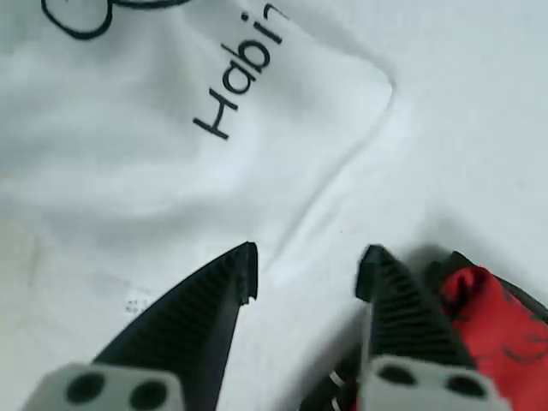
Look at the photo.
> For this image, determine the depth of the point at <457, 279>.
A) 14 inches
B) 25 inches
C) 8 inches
C)
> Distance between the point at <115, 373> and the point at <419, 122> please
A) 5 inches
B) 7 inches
B)
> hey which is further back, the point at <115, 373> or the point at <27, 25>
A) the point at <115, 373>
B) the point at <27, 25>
B)
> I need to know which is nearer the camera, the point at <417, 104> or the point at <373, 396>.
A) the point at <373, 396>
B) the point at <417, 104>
A)
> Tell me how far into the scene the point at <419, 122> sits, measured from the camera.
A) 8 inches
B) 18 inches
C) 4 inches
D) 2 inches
A)
